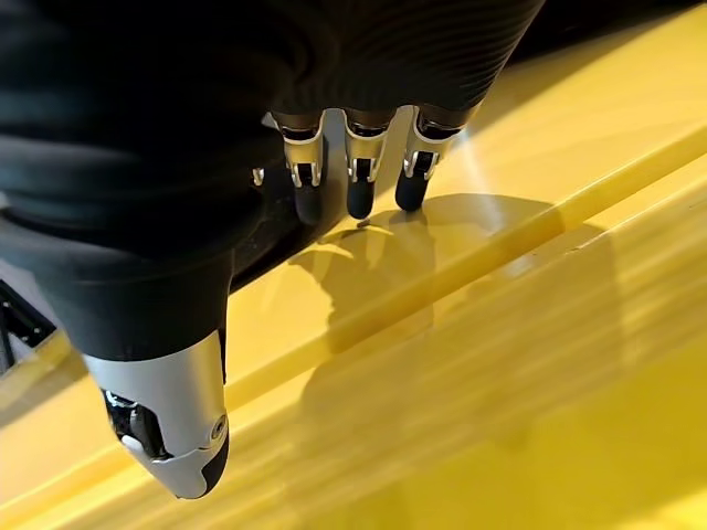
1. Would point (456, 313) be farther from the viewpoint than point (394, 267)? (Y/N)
N
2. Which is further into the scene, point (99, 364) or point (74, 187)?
point (99, 364)
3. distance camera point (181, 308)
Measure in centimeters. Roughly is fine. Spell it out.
seven centimetres
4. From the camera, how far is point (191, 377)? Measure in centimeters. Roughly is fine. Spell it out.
eight centimetres
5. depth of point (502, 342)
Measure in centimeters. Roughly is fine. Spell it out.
eleven centimetres
